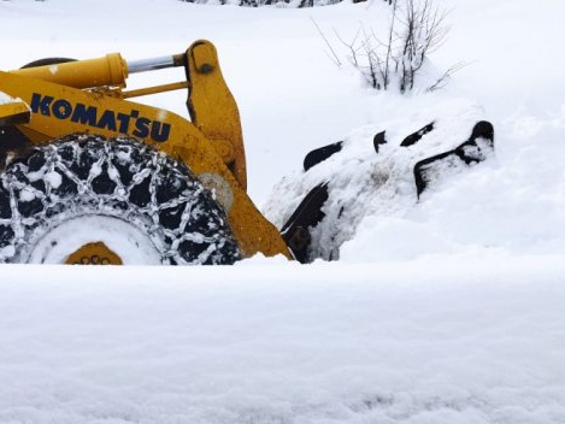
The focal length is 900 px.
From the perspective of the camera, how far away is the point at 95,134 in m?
4.03

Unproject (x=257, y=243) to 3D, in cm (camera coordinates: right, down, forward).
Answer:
(-13, 15, 436)

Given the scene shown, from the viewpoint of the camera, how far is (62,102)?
4042 mm

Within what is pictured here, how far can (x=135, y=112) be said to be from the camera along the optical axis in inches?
162

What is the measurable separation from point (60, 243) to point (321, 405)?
1.87 meters

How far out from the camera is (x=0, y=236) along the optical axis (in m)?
3.52

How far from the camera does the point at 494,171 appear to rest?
4505 millimetres

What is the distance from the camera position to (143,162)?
12.1ft

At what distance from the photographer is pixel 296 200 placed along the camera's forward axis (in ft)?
18.1

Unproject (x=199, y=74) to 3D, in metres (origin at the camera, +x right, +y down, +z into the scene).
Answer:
(-0.43, -0.71, 4.61)

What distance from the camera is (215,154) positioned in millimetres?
4250

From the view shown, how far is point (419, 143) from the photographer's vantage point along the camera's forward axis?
489cm

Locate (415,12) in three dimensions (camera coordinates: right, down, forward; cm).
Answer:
(147, -224, 1031)
